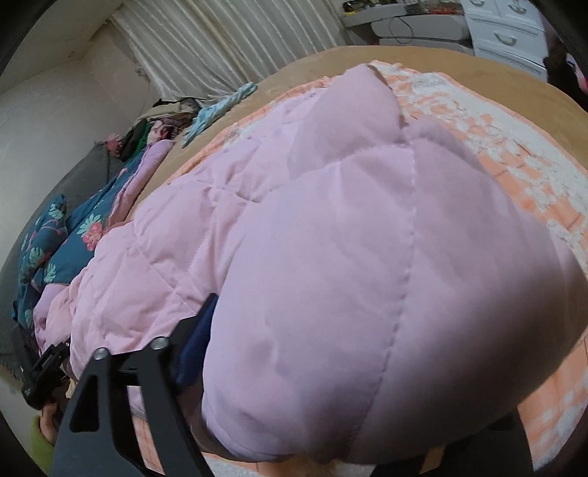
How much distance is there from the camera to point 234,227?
12.0 cm

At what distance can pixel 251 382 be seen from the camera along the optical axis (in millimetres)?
53

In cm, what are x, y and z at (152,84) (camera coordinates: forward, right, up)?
(186.5, -173.1, 192.7)

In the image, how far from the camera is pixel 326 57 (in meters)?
0.873

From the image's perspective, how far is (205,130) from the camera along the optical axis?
947 millimetres

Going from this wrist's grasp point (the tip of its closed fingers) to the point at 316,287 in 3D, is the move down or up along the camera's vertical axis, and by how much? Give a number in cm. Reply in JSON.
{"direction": "up", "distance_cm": 2.5}

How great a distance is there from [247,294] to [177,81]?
9.716ft

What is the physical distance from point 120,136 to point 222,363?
256.5cm

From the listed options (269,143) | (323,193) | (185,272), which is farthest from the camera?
(269,143)

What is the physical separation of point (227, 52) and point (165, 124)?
3.616 feet

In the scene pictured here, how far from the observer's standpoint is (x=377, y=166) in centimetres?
5.8

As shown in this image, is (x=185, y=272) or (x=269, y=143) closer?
(x=185, y=272)

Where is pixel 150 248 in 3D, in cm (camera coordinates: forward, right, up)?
(13.9, -10.2, -0.5)

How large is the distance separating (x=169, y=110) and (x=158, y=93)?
0.567 meters

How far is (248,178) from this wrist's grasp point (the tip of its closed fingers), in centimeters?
8.1

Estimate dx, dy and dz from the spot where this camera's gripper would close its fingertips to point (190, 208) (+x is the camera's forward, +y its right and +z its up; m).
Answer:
(0.013, -0.071, 0.059)

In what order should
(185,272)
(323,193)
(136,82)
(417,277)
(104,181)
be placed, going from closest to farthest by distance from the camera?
(417,277) → (323,193) → (185,272) → (104,181) → (136,82)

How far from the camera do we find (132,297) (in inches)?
4.62

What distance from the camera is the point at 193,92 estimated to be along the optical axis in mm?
2067

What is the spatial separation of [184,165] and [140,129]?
5.534ft

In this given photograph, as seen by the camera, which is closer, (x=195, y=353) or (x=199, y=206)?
(x=195, y=353)

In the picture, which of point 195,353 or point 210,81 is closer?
point 195,353

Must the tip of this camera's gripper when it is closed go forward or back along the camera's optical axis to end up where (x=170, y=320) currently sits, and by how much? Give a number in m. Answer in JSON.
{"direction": "back", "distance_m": 0.024}

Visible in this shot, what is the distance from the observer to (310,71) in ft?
2.395

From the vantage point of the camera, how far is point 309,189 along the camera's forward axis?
0.232 ft

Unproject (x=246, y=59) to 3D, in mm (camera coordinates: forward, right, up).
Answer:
(1922, -529, 2074)
